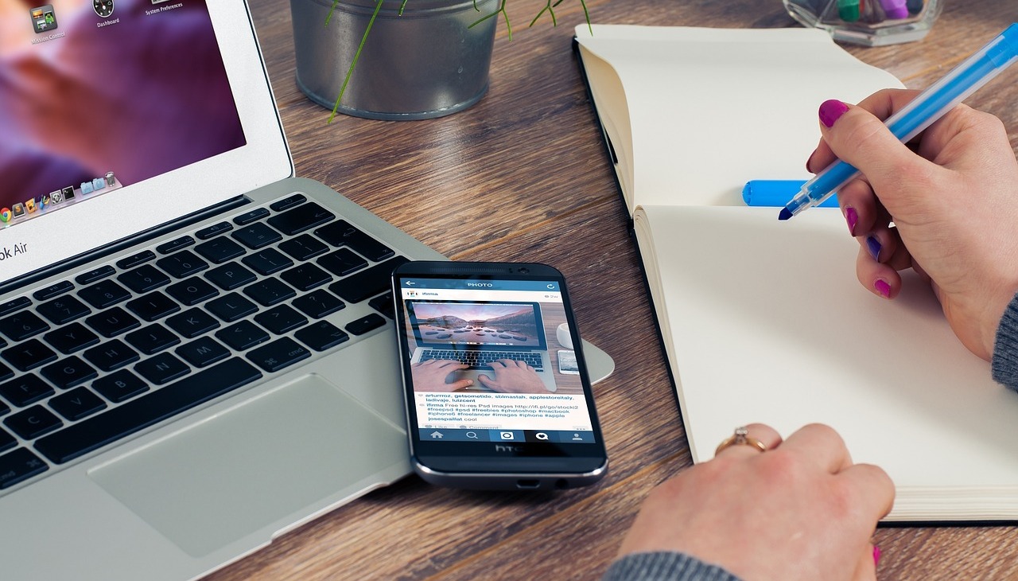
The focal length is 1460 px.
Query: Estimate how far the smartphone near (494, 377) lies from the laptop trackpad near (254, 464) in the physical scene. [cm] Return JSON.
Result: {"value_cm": 9.5}
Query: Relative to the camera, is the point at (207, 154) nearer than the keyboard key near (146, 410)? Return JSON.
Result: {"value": false}
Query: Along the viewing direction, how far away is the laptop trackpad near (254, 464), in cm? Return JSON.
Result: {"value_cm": 53.1}
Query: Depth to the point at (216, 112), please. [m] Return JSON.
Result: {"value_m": 0.652}
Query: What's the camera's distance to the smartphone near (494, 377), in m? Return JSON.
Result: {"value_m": 0.557}
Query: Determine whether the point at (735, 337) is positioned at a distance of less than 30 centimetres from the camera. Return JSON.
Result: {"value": false}
